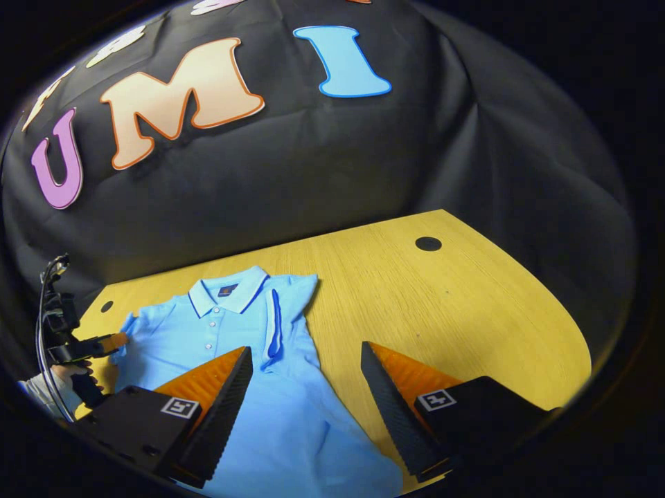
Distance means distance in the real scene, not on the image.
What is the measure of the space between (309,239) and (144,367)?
46.1cm

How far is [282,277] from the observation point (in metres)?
0.400

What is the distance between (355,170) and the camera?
0.460m

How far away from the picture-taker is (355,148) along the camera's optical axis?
430 mm

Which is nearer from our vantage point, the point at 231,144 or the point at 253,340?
the point at 253,340

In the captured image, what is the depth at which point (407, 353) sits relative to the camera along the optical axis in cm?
23.4

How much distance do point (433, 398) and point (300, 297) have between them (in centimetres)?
27.3

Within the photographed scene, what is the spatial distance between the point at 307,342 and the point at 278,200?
0.327 meters

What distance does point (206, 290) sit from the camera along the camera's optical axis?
38.9 centimetres

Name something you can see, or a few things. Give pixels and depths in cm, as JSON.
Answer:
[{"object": "light blue shirt", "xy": [280, 406], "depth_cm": 18.4}, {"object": "wooden table", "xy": [448, 303], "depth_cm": 28.9}]

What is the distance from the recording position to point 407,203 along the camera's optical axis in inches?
21.96

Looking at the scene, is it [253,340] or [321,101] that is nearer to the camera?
[253,340]

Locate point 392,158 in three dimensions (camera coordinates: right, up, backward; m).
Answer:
(0.146, 0.239, -0.469)

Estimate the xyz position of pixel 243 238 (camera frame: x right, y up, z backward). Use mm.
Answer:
(-203, 29, -478)

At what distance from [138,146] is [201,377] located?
49.0 centimetres

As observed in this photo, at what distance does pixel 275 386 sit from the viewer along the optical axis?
208 millimetres

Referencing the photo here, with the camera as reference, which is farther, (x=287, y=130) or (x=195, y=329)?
(x=287, y=130)

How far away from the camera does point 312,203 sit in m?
0.477
